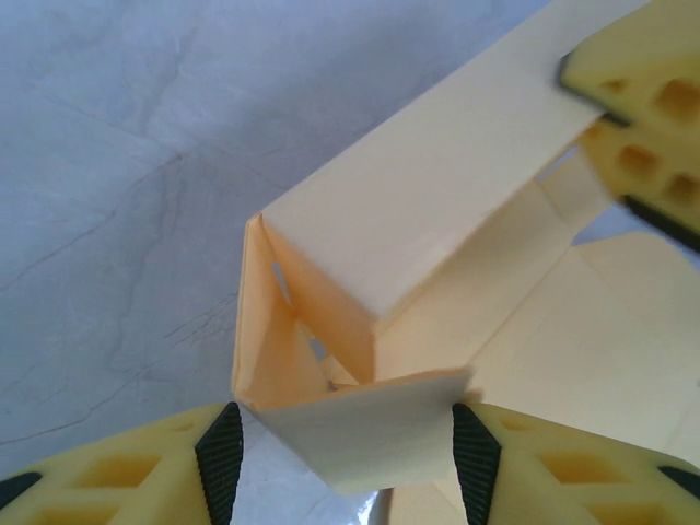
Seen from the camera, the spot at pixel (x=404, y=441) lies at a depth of 0.108 meters.
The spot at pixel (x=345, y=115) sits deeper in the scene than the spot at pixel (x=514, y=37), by 0.104 meters.
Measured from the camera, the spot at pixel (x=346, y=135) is 0.220 meters away.
